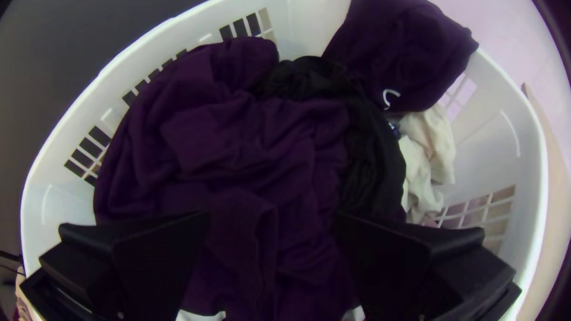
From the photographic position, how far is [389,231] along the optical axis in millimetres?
61

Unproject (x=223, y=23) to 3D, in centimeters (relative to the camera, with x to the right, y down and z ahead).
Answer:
(-6.0, -18.0, 21.2)

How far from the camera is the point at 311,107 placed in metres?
0.18

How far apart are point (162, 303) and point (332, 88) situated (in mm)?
219

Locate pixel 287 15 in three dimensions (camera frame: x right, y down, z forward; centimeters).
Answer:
(2.5, -22.7, 25.3)

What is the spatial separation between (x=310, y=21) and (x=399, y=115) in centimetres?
19.1

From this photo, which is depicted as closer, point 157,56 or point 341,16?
point 157,56

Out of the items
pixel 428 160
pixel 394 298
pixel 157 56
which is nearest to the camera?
pixel 394 298

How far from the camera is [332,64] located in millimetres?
222

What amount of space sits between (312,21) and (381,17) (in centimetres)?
11.9

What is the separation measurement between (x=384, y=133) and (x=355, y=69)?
0.09 meters

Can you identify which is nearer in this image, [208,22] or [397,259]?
[397,259]

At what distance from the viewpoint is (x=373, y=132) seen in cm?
17.6

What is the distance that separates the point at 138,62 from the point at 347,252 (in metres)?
0.26

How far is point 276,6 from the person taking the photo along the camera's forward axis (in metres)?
0.23

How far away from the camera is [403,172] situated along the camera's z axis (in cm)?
17.9

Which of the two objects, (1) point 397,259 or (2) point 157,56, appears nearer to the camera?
(1) point 397,259

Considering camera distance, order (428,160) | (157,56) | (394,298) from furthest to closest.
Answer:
1. (428,160)
2. (157,56)
3. (394,298)

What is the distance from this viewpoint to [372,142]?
176mm

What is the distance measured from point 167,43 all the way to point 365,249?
26.2cm

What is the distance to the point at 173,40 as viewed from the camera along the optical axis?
0.19 m

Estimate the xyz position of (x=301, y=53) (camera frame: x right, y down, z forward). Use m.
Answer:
(0.050, -0.186, 0.304)

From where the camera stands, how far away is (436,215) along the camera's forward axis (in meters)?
0.22
